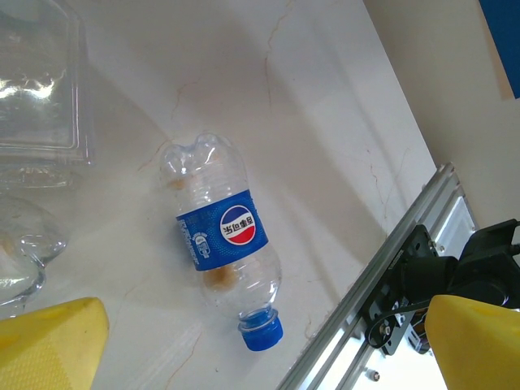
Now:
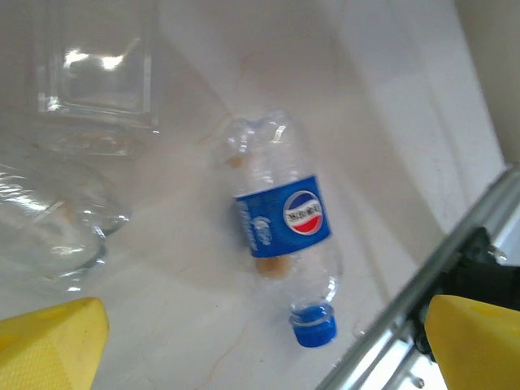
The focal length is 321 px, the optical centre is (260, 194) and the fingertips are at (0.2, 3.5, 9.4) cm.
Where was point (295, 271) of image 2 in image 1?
[237, 280]
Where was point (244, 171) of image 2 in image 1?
[185, 191]
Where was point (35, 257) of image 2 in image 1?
out of view
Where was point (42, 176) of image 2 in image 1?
out of view
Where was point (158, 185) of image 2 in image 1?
[99, 212]
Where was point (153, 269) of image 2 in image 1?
[99, 292]
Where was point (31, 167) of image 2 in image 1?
out of view
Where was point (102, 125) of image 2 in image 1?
[36, 160]
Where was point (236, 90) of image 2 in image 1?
[173, 118]
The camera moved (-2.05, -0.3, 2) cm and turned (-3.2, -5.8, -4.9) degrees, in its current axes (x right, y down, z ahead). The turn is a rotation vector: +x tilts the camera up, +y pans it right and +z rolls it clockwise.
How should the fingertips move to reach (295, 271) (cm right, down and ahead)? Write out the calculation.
In image 1: (237, 280)
Lens distortion: small
With the camera's turn undone = (237, 280) rotated by (3.2, 5.8, 4.9) degrees = (263, 260)
Disparity in x = 263 − 295 = -32 px
Pixels from centre = 263 − 260 = 3 px
Depth = (focal length × move right − pixels from centre × move ahead) / disparity = (321 × (-2.05) − 3 × 2) / (-32) = (-658.05 − 6) / (-32) = -664.05 / (-32) = 20.8 cm
Right of the camera = (x − centre x) × depth / focal length = (295 − 260) × 20.8 / 321 = 2.3 cm
Down from the camera = (y − centre y) × depth / focal length = (271 − 194) × 20.8 / 321 = 5.0 cm
Offset = (right, down, depth) − fingertips = (2.3, 5.0, 20.8) − (0.2, 3.5, 9.4) = (2.1, 1.5, 11.4) cm
Between the fingers? no
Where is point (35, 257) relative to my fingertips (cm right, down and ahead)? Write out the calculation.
In image 1: out of view, so can't triangulate
Depth ≈ 12.7 cm
Right of the camera = (x − centre x) × depth / focal length = (35 − 260) × 12.7 / 321 = -8.9 cm
Down from the camera = (y − centre y) × depth / focal length = (257 − 194) × 12.7 / 321 = 2.5 cm
Offset = (right, down, depth) − fingertips = (-8.9, 2.5, 12.7) − (0.2, 3.5, 9.4) = (-9.1, -1.0, 3.3) cm
Between the fingers? no
